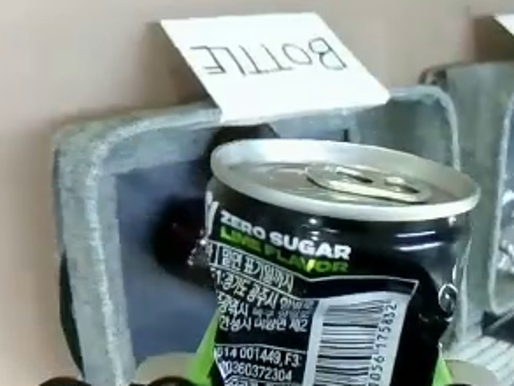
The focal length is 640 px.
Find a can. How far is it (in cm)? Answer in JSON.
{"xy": [337, 239], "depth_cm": 10.0}
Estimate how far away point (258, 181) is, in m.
0.107
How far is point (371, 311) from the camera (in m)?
0.103
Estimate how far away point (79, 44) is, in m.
0.379
